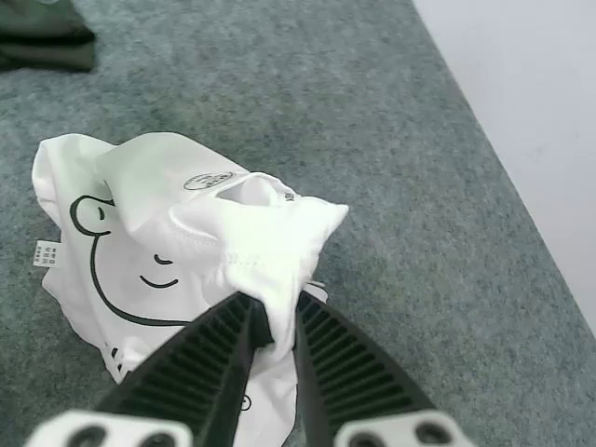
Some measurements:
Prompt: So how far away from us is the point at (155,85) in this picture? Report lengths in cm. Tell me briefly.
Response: The point at (155,85) is at a depth of 30.7 centimetres.

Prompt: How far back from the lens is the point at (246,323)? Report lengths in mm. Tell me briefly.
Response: The point at (246,323) lies at roughly 111 millimetres from the camera.

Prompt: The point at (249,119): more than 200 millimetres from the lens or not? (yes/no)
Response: Yes

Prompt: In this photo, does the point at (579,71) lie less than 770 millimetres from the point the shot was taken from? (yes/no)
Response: Yes

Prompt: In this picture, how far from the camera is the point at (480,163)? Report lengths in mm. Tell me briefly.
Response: The point at (480,163) has a depth from the camera of 395 millimetres.

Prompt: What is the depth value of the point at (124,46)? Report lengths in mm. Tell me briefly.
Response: From where the picture was taken, the point at (124,46) is about 305 millimetres away.

